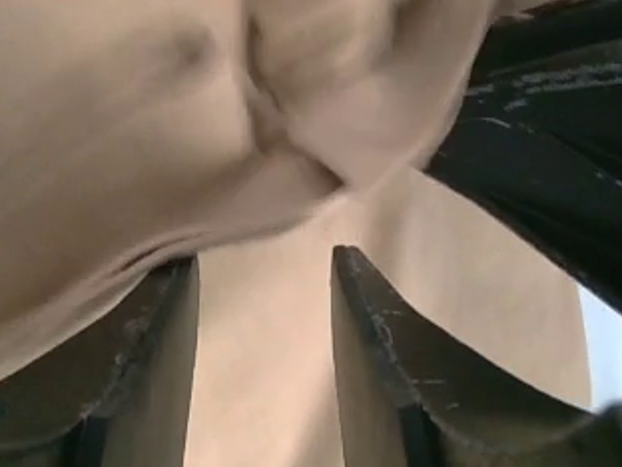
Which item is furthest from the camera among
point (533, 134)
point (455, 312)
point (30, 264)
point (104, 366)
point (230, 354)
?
point (455, 312)

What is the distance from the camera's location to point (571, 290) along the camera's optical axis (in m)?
0.311

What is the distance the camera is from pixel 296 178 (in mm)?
174

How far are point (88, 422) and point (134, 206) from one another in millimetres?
93

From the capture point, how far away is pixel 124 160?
156mm

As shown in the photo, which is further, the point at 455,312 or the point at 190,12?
the point at 455,312

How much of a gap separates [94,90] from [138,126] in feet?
0.038

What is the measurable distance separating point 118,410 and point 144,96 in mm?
94

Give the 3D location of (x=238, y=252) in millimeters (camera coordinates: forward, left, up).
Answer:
(186, 17, -4)

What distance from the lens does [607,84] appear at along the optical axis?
156mm

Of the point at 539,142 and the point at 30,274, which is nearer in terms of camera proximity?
the point at 30,274

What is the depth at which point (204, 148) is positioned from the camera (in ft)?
0.543

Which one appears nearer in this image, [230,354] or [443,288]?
[230,354]

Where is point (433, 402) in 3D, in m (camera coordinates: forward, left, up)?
(0.079, -0.012, -0.016)

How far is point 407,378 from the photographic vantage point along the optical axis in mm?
87

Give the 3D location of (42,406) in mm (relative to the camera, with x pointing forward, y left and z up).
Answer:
(75, 26, -17)

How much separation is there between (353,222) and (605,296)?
0.066 meters

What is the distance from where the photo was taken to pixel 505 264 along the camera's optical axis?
0.271 metres

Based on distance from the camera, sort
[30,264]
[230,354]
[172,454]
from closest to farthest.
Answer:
[172,454] < [30,264] < [230,354]

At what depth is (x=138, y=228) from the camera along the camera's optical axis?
0.523 ft

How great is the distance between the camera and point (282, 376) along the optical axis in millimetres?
209

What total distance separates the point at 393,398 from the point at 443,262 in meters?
0.168

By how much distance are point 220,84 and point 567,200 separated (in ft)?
0.260
